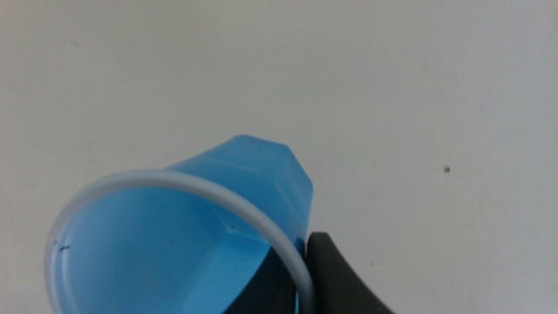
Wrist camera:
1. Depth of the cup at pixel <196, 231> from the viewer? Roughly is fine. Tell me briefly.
It's 149 millimeters away.
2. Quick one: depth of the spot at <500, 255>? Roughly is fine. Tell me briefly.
Its depth is about 212 millimeters.
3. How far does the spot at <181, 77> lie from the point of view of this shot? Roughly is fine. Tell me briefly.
225 millimeters or so.
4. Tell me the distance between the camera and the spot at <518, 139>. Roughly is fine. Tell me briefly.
201 millimeters or so.
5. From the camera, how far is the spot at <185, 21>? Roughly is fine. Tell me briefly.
Around 219 millimeters.
